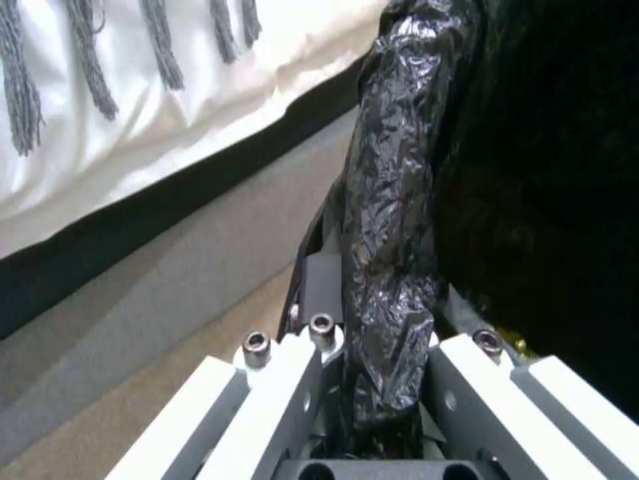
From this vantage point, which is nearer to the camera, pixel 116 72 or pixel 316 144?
pixel 116 72

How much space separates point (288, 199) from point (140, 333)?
0.281 meters

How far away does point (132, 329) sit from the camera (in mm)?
461

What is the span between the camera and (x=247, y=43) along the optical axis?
12.61 inches

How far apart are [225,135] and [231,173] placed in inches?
3.69

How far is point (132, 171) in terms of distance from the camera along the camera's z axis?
1.050 ft

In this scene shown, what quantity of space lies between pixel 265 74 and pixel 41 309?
0.955 feet

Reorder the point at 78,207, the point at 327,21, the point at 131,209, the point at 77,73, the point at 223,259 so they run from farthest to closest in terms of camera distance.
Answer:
the point at 223,259 > the point at 327,21 > the point at 131,209 > the point at 78,207 > the point at 77,73

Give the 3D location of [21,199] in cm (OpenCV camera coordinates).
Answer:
(-22.7, -2.4, 24.5)

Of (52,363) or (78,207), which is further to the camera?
(52,363)

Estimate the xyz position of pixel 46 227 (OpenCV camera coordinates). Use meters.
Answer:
(-0.239, -0.009, 0.281)

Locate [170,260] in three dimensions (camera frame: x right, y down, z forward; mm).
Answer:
(-213, 20, 459)

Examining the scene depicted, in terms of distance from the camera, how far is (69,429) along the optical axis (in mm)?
442

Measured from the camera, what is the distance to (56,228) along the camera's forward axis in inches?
11.38

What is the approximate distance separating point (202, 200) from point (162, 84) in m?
0.164

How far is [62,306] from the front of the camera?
0.388m

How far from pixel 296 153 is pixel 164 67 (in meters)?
0.302

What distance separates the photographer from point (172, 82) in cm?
28.1

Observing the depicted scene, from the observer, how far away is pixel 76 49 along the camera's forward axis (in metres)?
0.235

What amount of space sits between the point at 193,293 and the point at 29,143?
0.313 metres

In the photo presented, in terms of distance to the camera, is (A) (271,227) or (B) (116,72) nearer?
(B) (116,72)

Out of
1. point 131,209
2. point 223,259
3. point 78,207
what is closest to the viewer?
point 78,207

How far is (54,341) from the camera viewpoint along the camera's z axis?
397 millimetres
